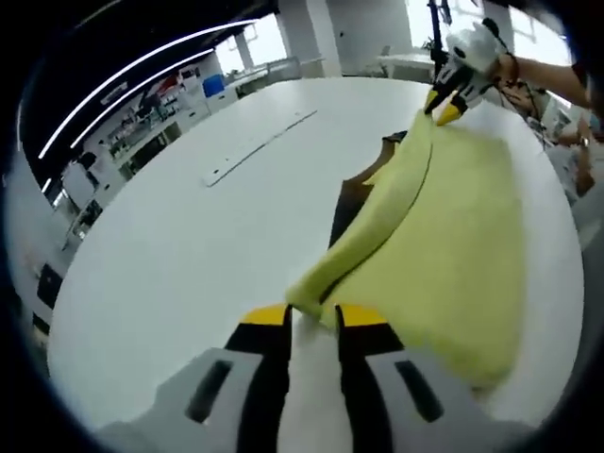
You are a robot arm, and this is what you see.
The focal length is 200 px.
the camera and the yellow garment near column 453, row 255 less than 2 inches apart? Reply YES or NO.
NO
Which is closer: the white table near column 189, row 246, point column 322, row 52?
Pretty sure it's the white table near column 189, row 246.
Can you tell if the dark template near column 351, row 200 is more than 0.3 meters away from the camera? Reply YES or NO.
NO
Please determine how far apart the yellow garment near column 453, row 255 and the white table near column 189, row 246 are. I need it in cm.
I'd say 27.5 centimeters.
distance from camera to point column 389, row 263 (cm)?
Depth: 14.0 centimeters.
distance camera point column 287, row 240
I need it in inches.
Looks like 7.3 inches.
